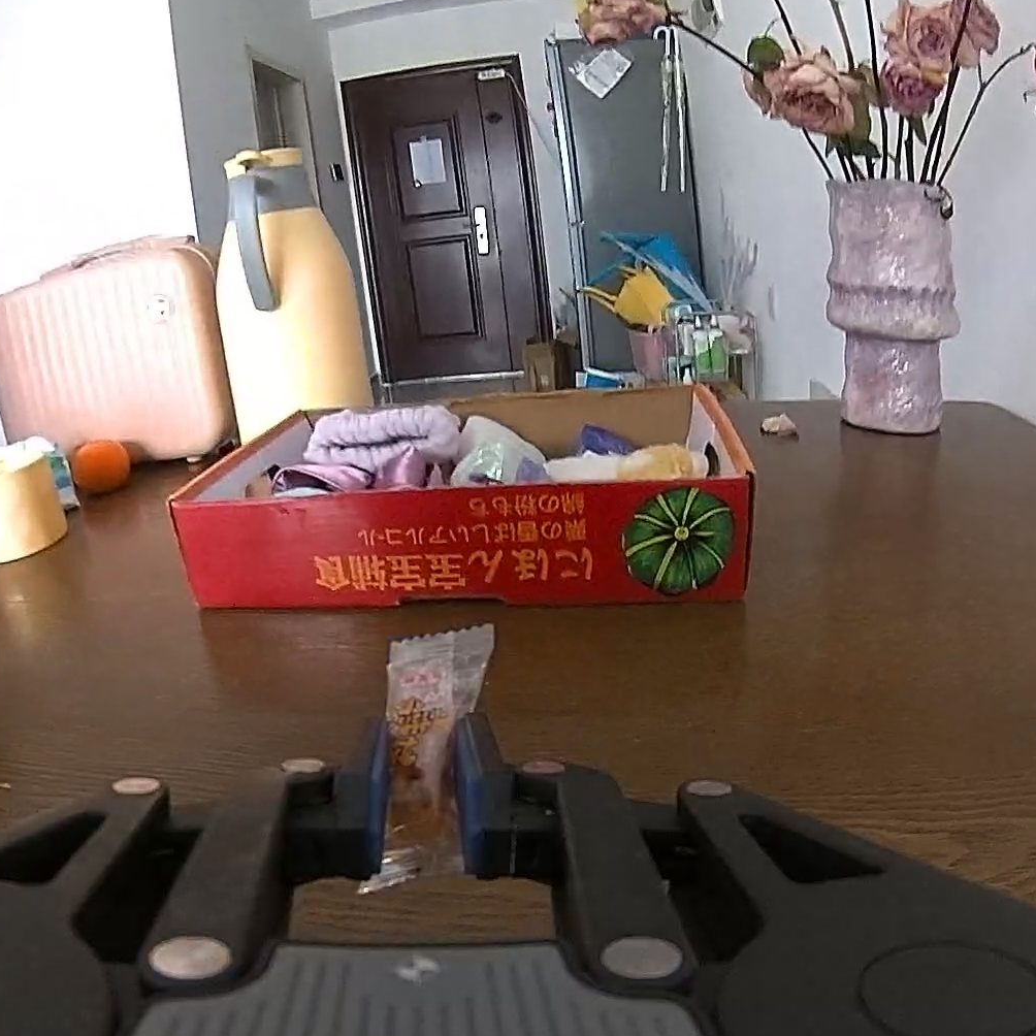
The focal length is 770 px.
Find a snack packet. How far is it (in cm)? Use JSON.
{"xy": [420, 782], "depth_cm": 14.0}
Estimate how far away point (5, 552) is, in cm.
60.1
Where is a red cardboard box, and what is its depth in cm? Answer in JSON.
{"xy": [547, 540], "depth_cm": 39.6}
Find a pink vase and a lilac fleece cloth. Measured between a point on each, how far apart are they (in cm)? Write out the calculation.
Pink vase: pixel (891, 280), depth ≈ 56.8 cm
Lilac fleece cloth: pixel (346, 438), depth ≈ 53.9 cm
Offset across the image ≈ 50.4 cm
Depth offset = 56.8 − 53.9 = 2.9 cm
Total distance = √(offset across the image² + depth offset²) = √(50.4² + 2.9²) = 50.5 cm
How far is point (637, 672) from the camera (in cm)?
34.2
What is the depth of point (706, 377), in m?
2.056
